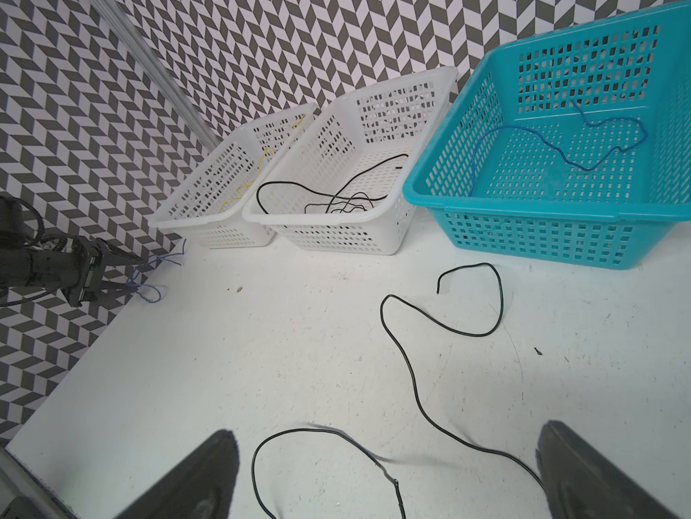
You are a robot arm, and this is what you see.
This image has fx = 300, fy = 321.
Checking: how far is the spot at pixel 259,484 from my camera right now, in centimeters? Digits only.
32.3
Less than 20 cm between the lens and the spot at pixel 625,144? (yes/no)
no
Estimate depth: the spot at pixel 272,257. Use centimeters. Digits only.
59.7
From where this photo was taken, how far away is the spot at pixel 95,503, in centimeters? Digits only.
40.9
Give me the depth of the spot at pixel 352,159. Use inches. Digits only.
26.1
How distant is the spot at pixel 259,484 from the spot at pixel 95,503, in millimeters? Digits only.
258
